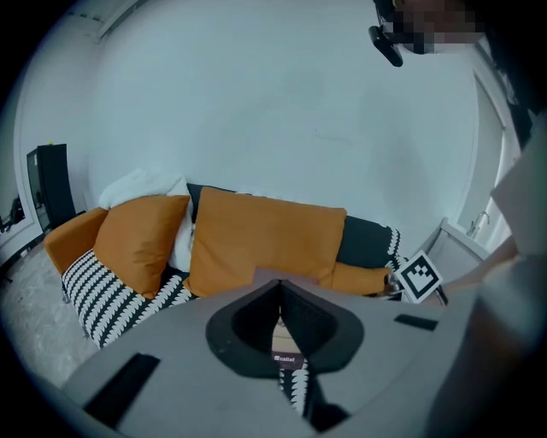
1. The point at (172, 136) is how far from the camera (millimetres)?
465
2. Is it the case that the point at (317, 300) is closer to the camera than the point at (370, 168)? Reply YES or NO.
YES
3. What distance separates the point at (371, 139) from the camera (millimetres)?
411
